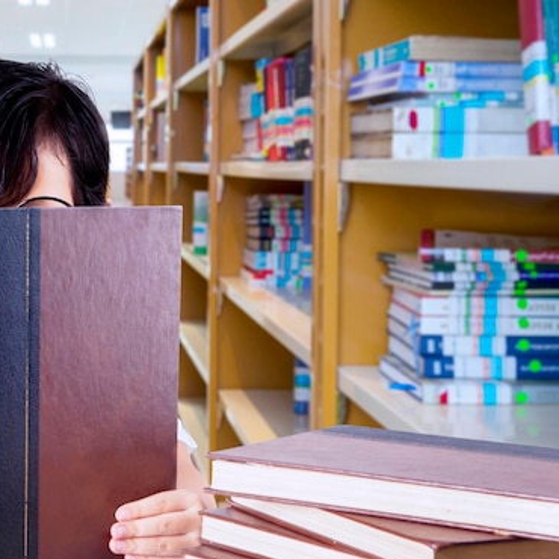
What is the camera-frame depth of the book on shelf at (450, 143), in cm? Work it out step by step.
Edge pixels: (350, 145), (527, 145)
True size parallel to the image plane ≈ 28.5 cm
Size in the image = 527 − 350 = 177 px
Focal length ≈ 1120 px
Distance = focal length × true size / size in the image = 1120 × 28.5 / 177 = 180.3 cm
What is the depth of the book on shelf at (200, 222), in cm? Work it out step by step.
Edge pixels: (200, 190), (200, 255)
True size parallel to the image plane ≈ 28.3 cm
Size in the image = 255 − 190 = 65 px
Distance = focal length × true size / size in the image = 1120 × 28.3 / 65 = 487.6 cm
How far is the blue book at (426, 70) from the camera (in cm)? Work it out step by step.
Edge pixels: (353, 74), (521, 70)
True size parallel to the image plane ≈ 27.0 cm
Size in the image = √((521 − 353)² + (74 − 70)²) = 168 px
Distance = focal length × true size / size in the image = 1120 × 27.0 / 168 = 180.0 cm
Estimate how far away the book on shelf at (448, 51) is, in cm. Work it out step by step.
Edge pixels: (358, 55), (520, 45)
True size parallel to the image plane ≈ 26.6 cm
Size in the image = √((520 − 358)² + (55 − 45)²) = 162 px
Distance = focal length × true size / size in the image = 1120 × 26.6 / 162 = 183.9 cm
